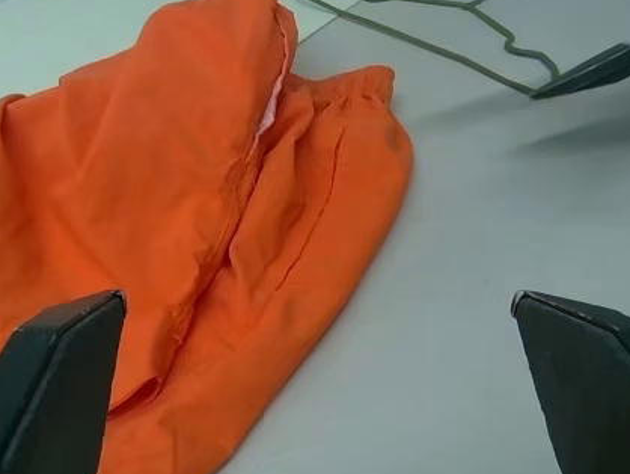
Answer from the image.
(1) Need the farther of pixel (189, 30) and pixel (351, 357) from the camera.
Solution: pixel (189, 30)
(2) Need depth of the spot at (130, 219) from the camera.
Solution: about 30.7 centimetres
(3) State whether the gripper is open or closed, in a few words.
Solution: Open
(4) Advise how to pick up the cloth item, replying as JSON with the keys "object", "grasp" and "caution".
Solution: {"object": "orange cloth garment", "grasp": "pinch a raised fold or edge of the fabric and lift slowly", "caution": "the fabric is soft and may slip or drag, so keep a firm hold"}
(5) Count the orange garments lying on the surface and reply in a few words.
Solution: One
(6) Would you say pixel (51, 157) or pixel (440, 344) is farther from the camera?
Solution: pixel (51, 157)
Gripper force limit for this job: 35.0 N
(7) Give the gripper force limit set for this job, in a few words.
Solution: 35.0 N
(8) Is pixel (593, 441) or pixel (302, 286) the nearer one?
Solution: pixel (593, 441)
